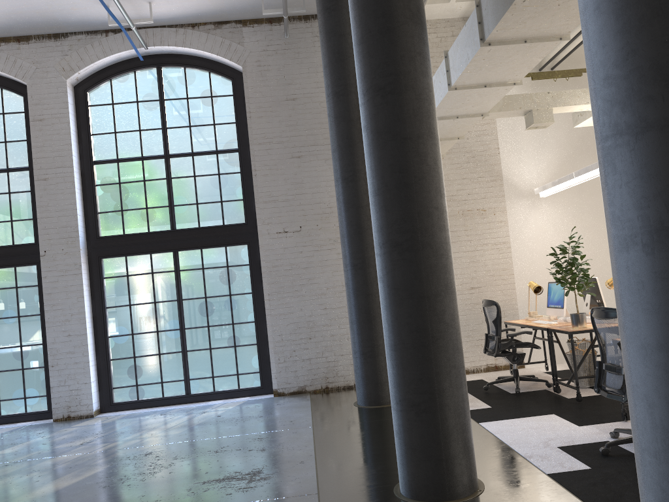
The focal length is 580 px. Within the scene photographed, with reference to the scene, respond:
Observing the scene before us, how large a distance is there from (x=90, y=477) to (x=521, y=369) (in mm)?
5760

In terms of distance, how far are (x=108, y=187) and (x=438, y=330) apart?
249 inches

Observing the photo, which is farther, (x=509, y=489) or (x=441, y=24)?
(x=441, y=24)

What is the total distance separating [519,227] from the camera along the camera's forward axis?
8444 millimetres

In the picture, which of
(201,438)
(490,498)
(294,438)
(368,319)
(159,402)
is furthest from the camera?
(159,402)

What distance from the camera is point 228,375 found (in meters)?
8.40

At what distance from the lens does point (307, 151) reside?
27.3 feet

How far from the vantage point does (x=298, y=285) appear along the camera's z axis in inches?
324

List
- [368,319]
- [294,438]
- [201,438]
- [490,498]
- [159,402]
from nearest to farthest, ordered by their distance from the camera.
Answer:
[490,498]
[294,438]
[201,438]
[368,319]
[159,402]

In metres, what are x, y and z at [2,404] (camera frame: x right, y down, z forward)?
(-4.71, 2.05, 8.21)

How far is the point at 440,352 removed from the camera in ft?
12.3

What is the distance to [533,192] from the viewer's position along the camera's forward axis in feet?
27.9

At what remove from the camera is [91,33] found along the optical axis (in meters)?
8.25

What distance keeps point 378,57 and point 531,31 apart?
3.42 ft

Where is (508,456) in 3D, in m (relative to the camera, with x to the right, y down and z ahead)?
(1.34, 1.52, 4.47)

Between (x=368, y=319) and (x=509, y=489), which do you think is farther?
(x=368, y=319)

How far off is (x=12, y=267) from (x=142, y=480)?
4.94 metres

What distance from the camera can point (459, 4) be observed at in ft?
26.7

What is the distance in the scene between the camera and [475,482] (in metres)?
3.83

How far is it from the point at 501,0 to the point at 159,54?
6287 millimetres

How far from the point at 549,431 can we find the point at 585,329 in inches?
53.5

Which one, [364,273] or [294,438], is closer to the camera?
[294,438]

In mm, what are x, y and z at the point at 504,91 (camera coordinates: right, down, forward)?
(1505, -1492, 5122)
